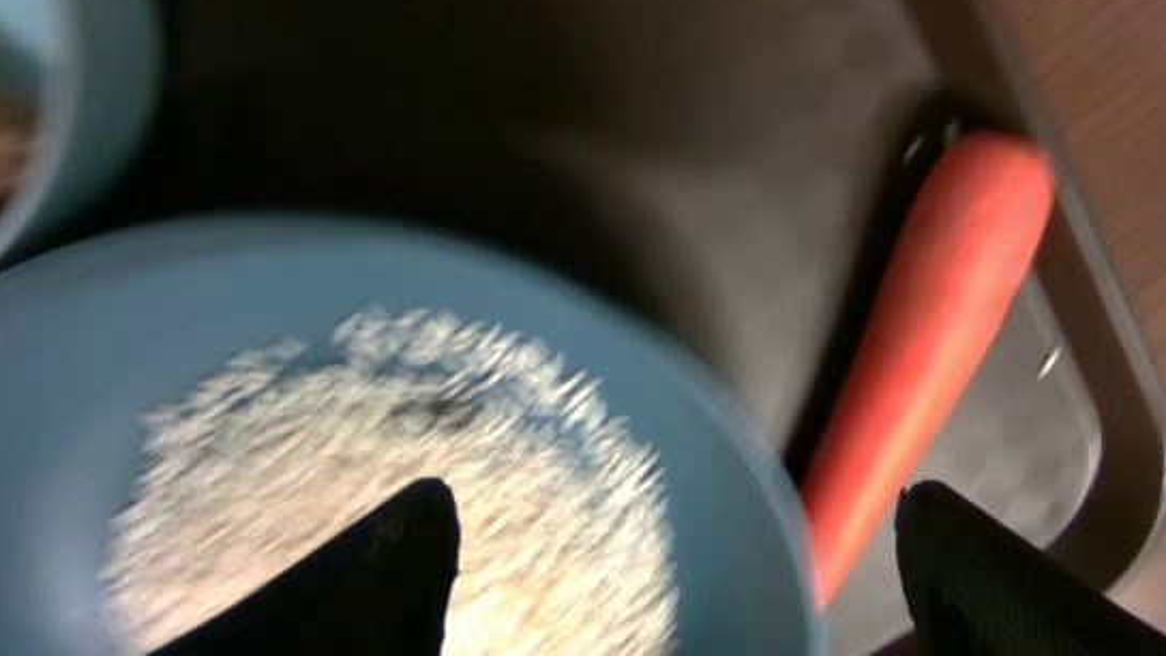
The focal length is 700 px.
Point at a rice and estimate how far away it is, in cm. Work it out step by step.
Pixel: (294, 442)
Edges: (142, 476), (660, 487)
Apparent size = √((660 - 142)² + (487 - 476)²) = 518 px
Real size ≈ 12.9 cm
Depth = focal length × real size / apparent size = 700 × 12.9 / 518 = 17.4 cm
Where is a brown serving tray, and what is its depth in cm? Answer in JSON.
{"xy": [571, 73], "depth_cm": 16.4}
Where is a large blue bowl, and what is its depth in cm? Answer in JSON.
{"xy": [127, 311], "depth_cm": 14.0}
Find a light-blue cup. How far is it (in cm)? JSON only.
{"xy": [73, 22], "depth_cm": 11.0}
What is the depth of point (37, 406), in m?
0.144
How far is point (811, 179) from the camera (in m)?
0.175
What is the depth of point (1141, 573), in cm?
21.9
